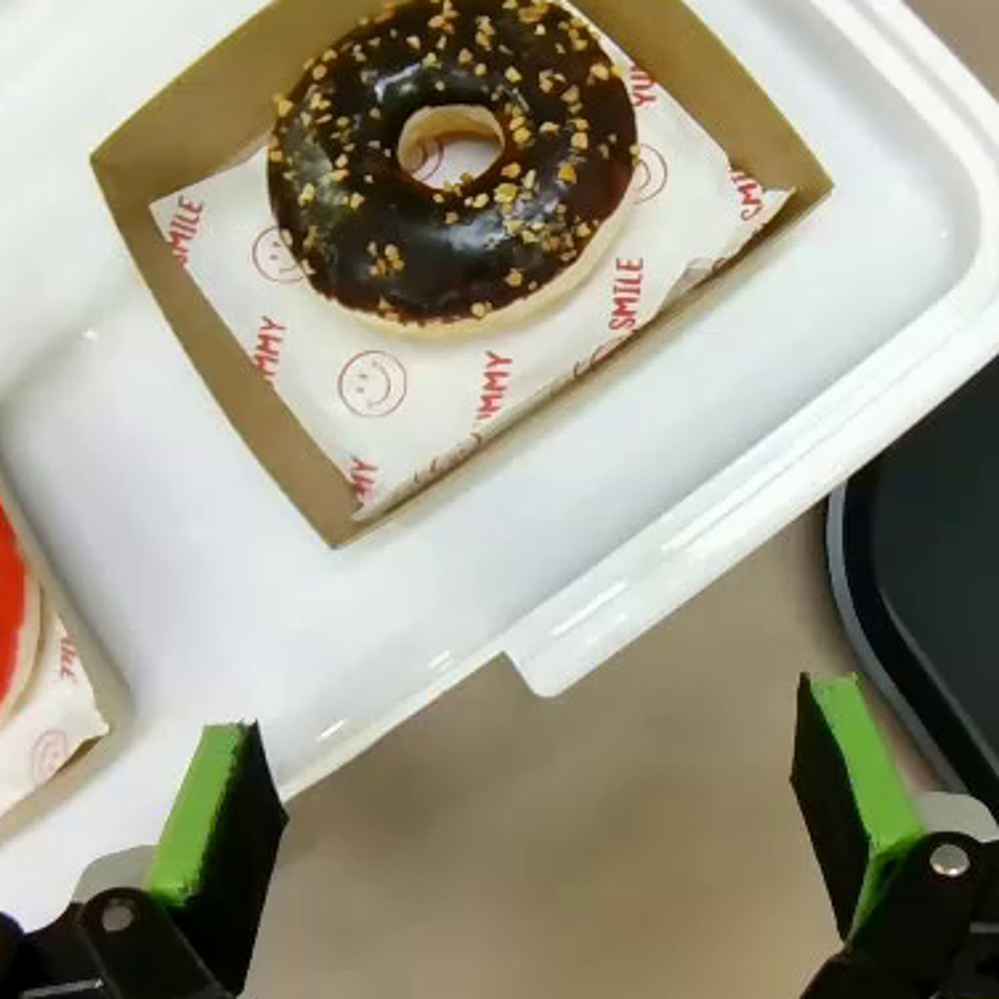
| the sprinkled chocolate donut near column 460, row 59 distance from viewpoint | 0.218 meters |
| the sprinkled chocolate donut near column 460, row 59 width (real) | 0.089 meters |
